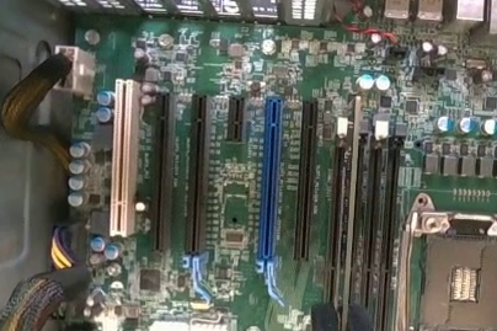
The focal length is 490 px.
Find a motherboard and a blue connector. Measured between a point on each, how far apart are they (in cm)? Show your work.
Motherboard: at (270, 171), depth ≈ 26.8 cm
Blue connector: at (272, 126), depth ≈ 26.5 cm
Gap across the image ≈ 2.5 cm
Depth gap = 26.8 − 26.5 = 0.3 cm
Distance = √(gap across the image² + depth gap²) = √(2.5² + 0.3²) = 2.5 cm
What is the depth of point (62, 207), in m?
0.276
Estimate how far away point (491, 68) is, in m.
0.274
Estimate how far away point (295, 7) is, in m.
0.241
